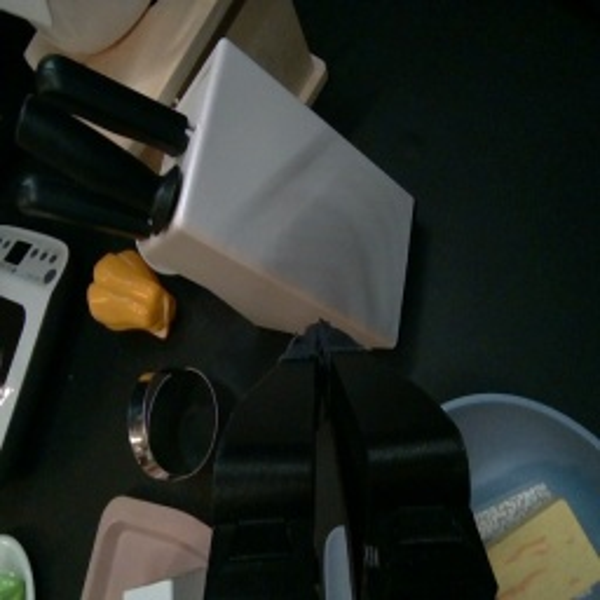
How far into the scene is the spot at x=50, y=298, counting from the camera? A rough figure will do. 31cm
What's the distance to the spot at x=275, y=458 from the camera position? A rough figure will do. 7cm
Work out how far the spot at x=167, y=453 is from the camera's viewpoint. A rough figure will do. 24cm
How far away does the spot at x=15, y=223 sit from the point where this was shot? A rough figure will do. 42cm
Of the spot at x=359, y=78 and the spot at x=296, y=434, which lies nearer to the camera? the spot at x=296, y=434
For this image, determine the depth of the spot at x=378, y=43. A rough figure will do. 29cm
